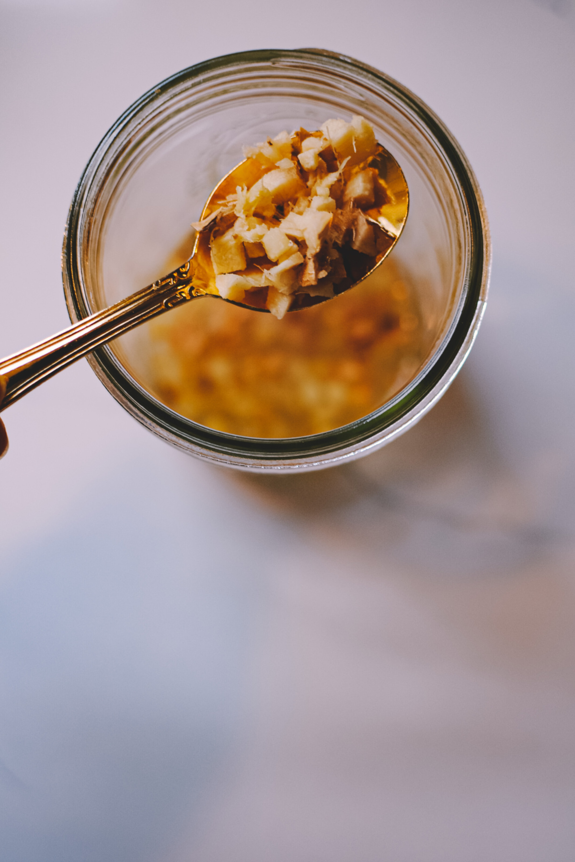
How far is the spoon bowl @ 355,261 away from the jar rim @ 351,431 in centimetres? Answer: about 3.7cm
How far is the surface at 140,4 away from the surface at 491,345 in centimetres? Answer: about 12.6cm
How far is the surface at 453,700 away from the surface at 233,486 in centimetres? Answer: about 7.6cm
